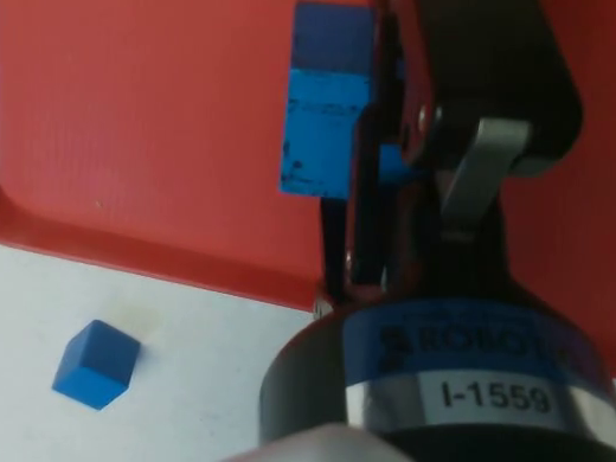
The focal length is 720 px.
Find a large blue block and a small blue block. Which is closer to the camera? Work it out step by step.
Large blue block: pixel (328, 111), depth: about 20.1 cm
Small blue block: pixel (97, 364), depth: about 35.8 cm
Depths: 20.1 < 35.8
Closer to the camera: large blue block
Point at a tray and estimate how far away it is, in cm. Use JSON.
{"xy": [128, 71], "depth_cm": 27.8}
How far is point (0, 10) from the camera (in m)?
0.27
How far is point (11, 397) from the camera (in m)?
0.42
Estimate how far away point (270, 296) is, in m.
0.34
